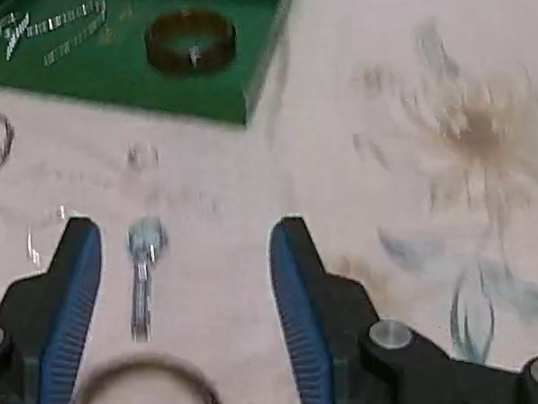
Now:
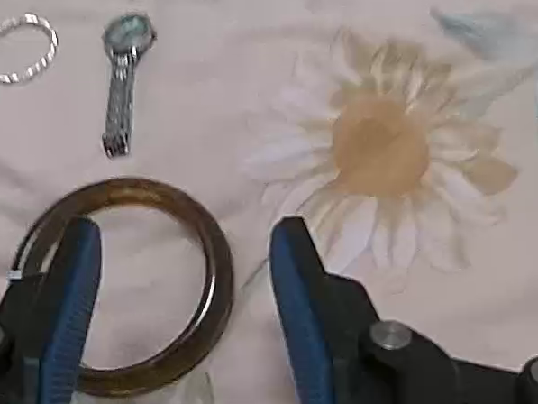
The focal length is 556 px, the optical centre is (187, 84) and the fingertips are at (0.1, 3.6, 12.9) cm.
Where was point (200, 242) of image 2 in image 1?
[203, 402]
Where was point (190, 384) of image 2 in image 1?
out of view
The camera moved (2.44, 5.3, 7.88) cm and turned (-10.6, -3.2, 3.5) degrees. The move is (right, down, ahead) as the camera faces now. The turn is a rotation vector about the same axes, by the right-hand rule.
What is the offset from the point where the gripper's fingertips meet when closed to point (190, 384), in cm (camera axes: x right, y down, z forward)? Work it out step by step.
Same point in image 1: out of view, so can't triangulate
Depth ~ 14.5 cm
Right of the camera ~ 0.1 cm
Down from the camera ~ 8.7 cm
Offset = (right, down, depth) - fingertips = (0.1, 8.7, 14.5) - (0.1, 3.6, 12.9) = (0.0, 5.1, 1.6) cm
Between the fingers? no
